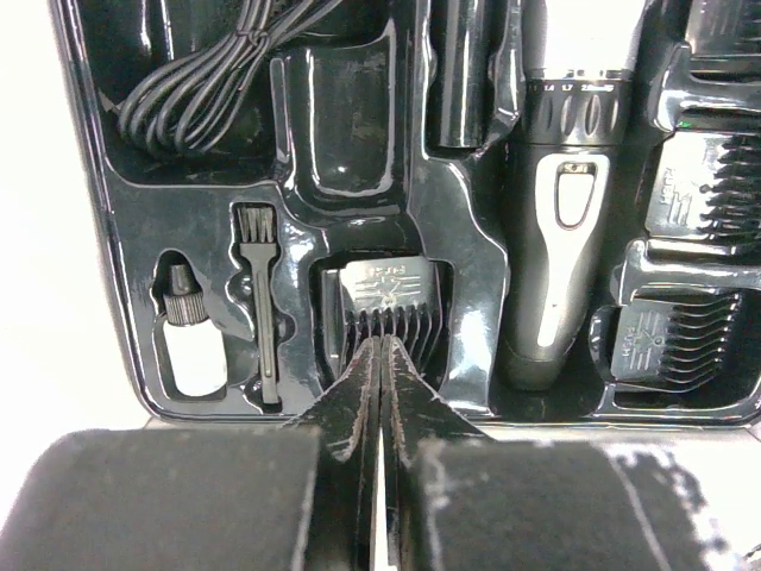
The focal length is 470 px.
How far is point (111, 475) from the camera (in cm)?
3.2
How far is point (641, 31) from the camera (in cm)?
14.8
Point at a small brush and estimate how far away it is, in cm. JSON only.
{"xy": [255, 219], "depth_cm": 16.2}
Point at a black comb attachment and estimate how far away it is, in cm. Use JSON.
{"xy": [733, 219], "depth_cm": 16.4}
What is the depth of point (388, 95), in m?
0.175
